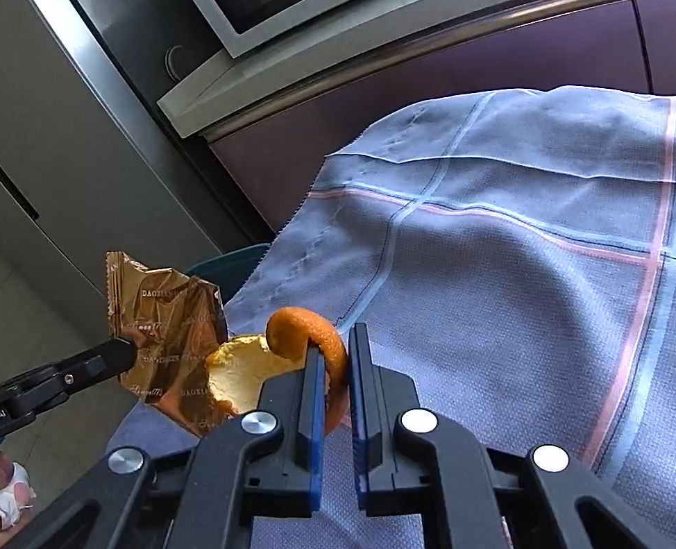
**Question:** Assess if the surface at (x=596, y=309) is at a larger distance from the camera than the surface at (x=568, y=179).
**Answer:** no

**Question:** Compute the depth of the surface at (x=272, y=111) in camera coordinates. Tell me briefly.
**Answer:** 60.8 centimeters from the camera.

**Question:** Give the depth of the surface at (x=311, y=377) relative to the camera. Tell me briefly.
**Answer:** It's roughly 9.5 centimeters from the lens.

**Question:** Please give distance of the surface at (x=568, y=179) from the surface at (x=311, y=377). Tell me briefly.
**Answer:** Close to 22.0 centimeters.

**Question:** In this picture, how far from the camera is the surface at (x=214, y=14)? Tell me briefly.
**Answer:** 68.9 centimeters from the camera.

**Question:** Looking at this photo, is the surface at (x=629, y=432) farther from the camera than the surface at (x=543, y=182)?
**Answer:** no

**Question:** How far do you reckon the surface at (x=596, y=309) is from the surface at (x=543, y=182)? Tell me briefly.
**Answer:** Roughly 10.3 centimeters in a straight line.

